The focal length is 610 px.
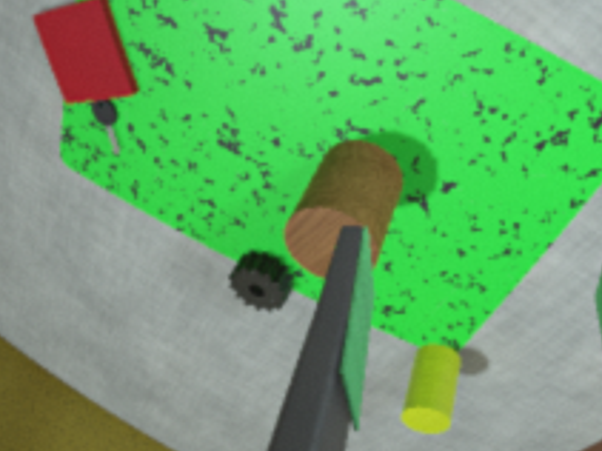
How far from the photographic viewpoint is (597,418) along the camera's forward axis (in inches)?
16.25

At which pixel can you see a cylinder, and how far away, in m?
(343, 198), 0.282 m

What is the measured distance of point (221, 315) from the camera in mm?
465

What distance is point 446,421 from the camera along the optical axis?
37.1 cm

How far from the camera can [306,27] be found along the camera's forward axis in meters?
0.287

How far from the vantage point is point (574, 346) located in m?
0.368

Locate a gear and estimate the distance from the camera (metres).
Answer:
(261, 281), 0.393 metres

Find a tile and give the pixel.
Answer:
[87,49]

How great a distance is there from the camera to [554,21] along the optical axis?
0.241 metres

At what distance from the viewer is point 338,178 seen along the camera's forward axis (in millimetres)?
294

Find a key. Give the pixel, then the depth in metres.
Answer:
[106,118], 0.370 metres
